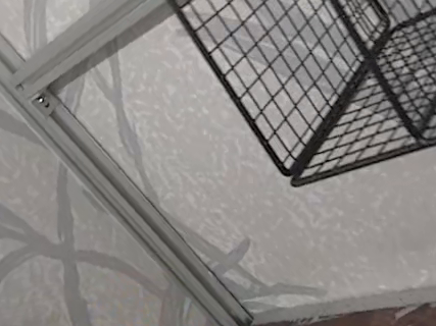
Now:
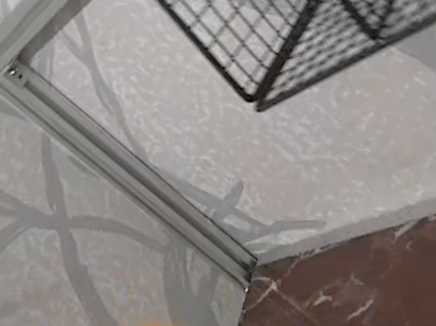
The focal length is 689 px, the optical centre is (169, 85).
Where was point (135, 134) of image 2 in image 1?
[150, 178]
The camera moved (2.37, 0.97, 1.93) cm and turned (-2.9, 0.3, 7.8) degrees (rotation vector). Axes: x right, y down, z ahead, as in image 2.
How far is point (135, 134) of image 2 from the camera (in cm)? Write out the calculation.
In image 1: (150, 178)
Lens distortion: small, but non-square pixels can throw off triangulation
Depth ≈ 80.0 cm
